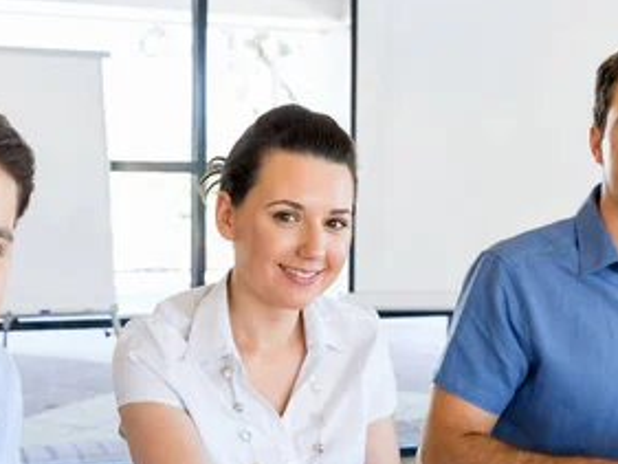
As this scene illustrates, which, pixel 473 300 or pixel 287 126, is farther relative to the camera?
pixel 473 300

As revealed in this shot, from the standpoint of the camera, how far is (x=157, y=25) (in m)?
4.56

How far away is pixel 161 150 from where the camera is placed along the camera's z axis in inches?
170

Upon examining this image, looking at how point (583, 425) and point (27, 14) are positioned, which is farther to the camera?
point (27, 14)

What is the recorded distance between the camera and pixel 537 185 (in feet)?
13.5

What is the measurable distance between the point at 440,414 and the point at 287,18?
147 inches

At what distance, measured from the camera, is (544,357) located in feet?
5.89

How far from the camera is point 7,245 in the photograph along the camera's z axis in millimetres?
1008

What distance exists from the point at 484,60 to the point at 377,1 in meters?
0.50

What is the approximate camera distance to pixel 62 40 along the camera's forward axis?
4.42 metres

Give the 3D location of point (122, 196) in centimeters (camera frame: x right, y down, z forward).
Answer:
(-79, -15, 422)

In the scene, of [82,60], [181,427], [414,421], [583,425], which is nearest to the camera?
[181,427]

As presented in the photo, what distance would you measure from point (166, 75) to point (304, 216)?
3123 millimetres

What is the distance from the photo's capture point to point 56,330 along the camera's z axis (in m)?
4.31

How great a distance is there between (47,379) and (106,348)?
34 centimetres

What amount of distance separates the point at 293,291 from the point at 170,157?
2916 millimetres

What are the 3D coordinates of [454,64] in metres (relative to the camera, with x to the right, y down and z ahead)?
(0.57, -0.65, 3.98)

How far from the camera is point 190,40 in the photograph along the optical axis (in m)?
4.27

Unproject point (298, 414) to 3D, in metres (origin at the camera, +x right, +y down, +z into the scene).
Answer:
(-0.02, 0.28, 1.50)

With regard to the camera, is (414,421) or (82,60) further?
(414,421)

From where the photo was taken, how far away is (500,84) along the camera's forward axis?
4.05 metres

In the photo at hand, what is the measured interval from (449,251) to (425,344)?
1.61m

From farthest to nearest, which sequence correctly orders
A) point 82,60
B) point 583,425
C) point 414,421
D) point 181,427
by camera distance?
1. point 414,421
2. point 82,60
3. point 583,425
4. point 181,427
